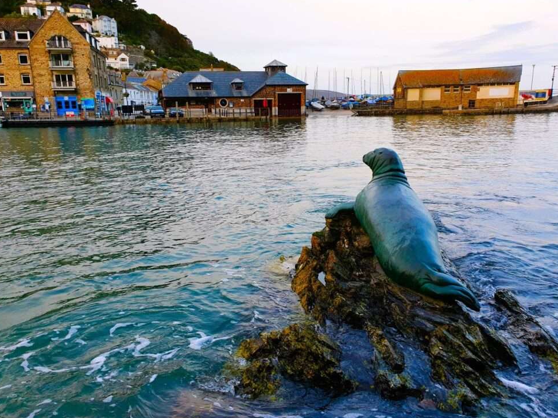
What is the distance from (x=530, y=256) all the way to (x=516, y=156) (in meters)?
16.3

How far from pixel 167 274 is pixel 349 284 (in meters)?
3.81

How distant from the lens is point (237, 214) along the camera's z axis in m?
12.0

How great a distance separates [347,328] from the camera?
5249 mm

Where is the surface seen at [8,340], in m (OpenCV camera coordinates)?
(-3.73, 1.82, 5.76)

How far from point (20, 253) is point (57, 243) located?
78 centimetres

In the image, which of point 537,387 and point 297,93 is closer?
point 537,387

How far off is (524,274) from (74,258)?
28.4ft

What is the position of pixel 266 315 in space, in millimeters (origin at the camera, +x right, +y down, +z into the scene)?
(-193, 1588, 6255)

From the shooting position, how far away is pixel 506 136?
32.8 metres

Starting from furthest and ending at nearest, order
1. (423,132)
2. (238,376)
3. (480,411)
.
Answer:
1. (423,132)
2. (238,376)
3. (480,411)

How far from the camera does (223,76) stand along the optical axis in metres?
65.7

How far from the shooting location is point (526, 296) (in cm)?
645

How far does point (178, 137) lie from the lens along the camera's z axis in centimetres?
3816

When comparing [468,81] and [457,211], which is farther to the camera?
[468,81]

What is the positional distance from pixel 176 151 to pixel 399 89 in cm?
5947

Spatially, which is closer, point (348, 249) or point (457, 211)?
point (348, 249)

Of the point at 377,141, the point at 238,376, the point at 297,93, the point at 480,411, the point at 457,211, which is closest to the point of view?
the point at 480,411

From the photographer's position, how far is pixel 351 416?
13.0 ft

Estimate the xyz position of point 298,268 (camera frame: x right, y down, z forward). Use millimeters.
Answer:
(357, 1074, 7524)

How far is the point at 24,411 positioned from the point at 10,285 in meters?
3.80

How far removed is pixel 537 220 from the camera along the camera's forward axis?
10615 millimetres

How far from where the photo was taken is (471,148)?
2584 centimetres
